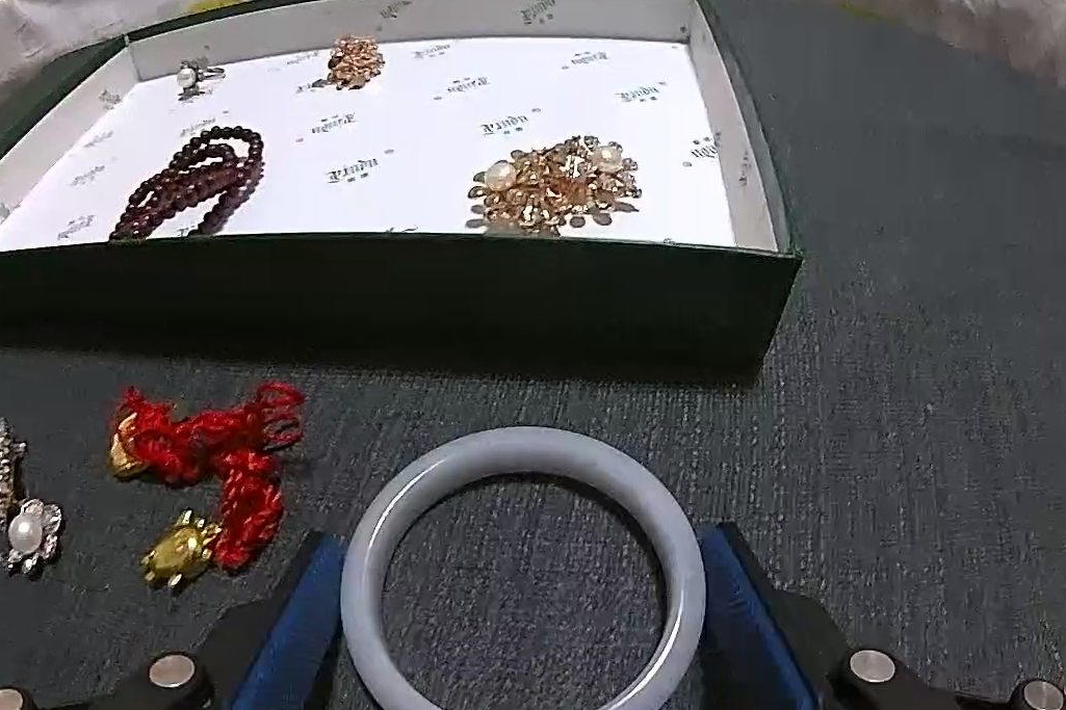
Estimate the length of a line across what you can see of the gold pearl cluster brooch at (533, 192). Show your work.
True span ≈ 5.0 cm
Opposite edges: (476, 206), (635, 169)
Span in pixels = √((635 − 476)² + (206 − 169)²) = 163 px
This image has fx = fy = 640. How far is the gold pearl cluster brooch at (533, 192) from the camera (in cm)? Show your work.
Distance = focal length × true span ÷ span in pixels = 640 × 5.0 ÷ 163 = 19.6 cm
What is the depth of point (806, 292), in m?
0.167
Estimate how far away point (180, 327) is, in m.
0.167
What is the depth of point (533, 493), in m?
0.133
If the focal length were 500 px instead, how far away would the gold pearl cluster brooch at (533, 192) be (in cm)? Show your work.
Distance = focal length × true span ÷ span in pixels = 500 × 5.0 ÷ 163 = 15.3 cm
